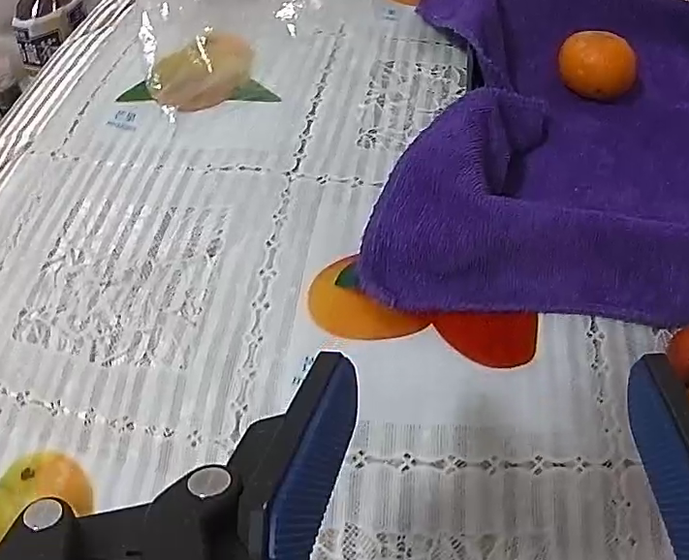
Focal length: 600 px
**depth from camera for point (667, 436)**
Roughly 8cm.

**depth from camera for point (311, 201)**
Roughly 25cm.

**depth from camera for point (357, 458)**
Roughly 18cm.

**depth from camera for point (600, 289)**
Roughly 20cm.

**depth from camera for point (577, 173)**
Roughly 25cm.

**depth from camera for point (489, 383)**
Roughly 19cm.

